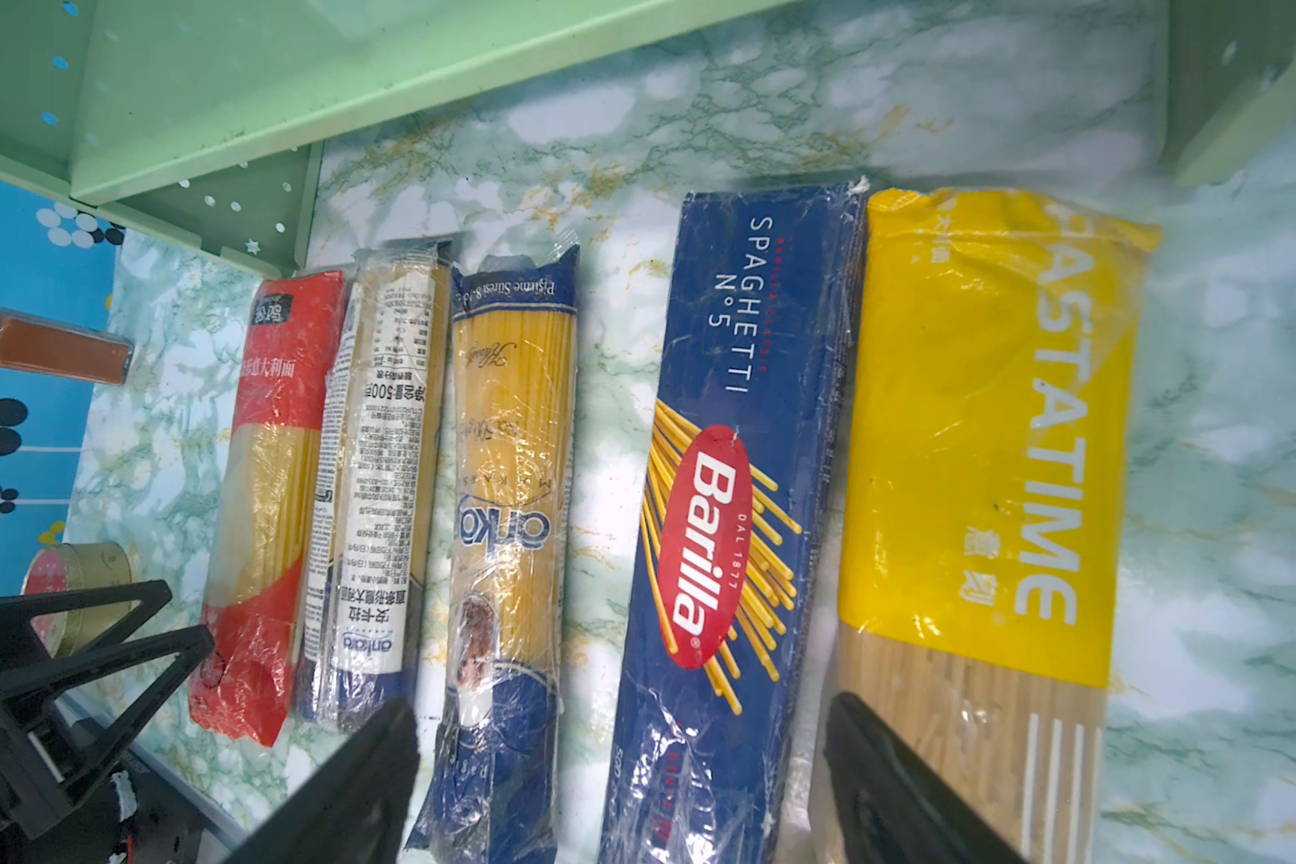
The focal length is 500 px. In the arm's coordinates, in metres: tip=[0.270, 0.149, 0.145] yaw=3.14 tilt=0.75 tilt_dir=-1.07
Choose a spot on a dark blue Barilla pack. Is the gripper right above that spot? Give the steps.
Dark blue Barilla pack: pixel (770, 250)
Where the gripper would land: (723, 629)
Error right in the image ≈ 0.023 m
Error up in the image ≈ 0.134 m
Image right, in the arm's axes = (cos(yaw), sin(yaw)) = (cos(3.14), sin(3.14)) = (-1.000, 0.002)
Image up, in the arm's axes = (-sin(yaw), cos(yaw)) = (-0.002, -1.000)
Move = error right * image right + error up * image up = 0.023 * (-1.000, 0.002) + 0.134 * (-0.002, -1.000) = (-0.023, -0.134) m
New position = tip + move = (0.270, 0.149) + (-0.023, -0.134) = (0.247, 0.015) m
Distance to move = sqrt((-0.023)^2 + (-0.134)^2) = 0.136 m
Lined up (within 0.02 m)? 0.136 >= 0.02, so no
